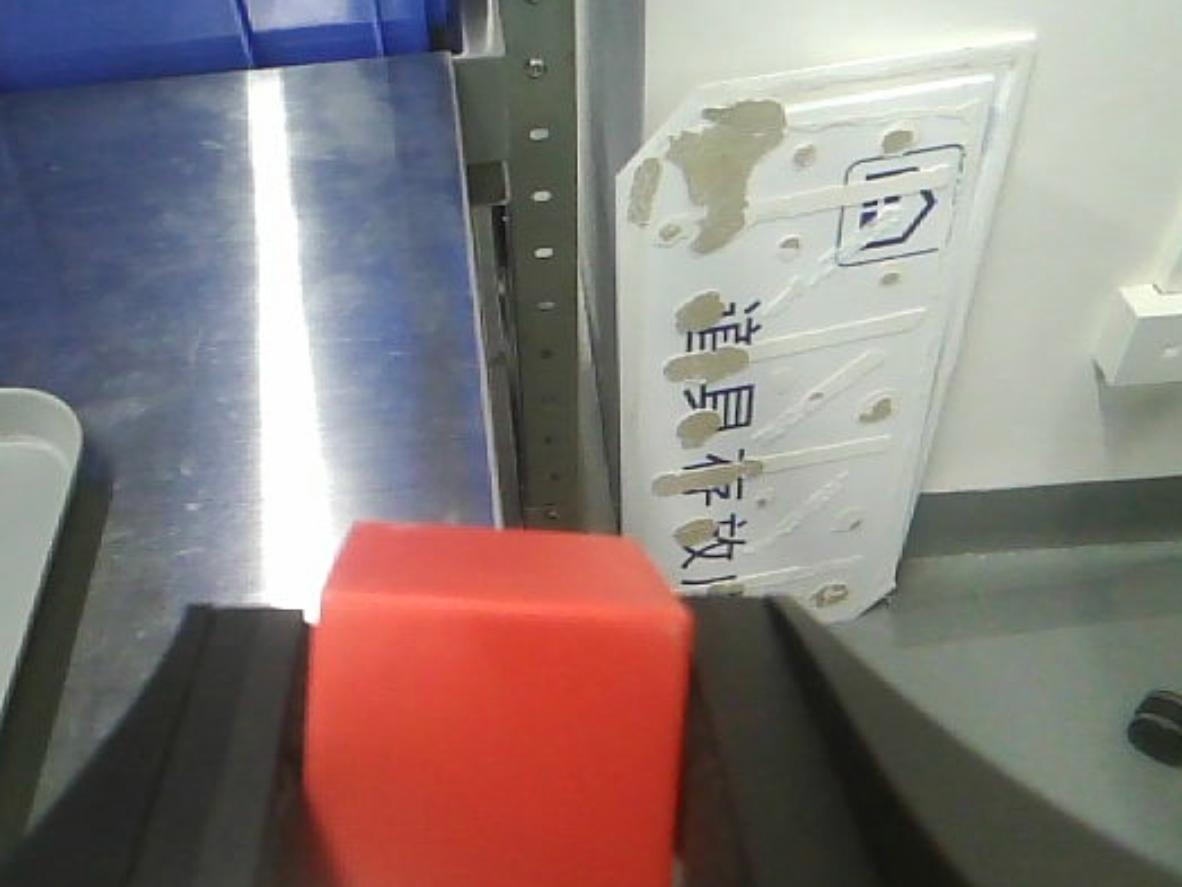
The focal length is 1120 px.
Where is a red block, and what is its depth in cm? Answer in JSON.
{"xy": [499, 675], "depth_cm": 9.4}
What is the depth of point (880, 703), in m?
0.090
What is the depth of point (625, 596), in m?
0.098
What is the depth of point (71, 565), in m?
0.331
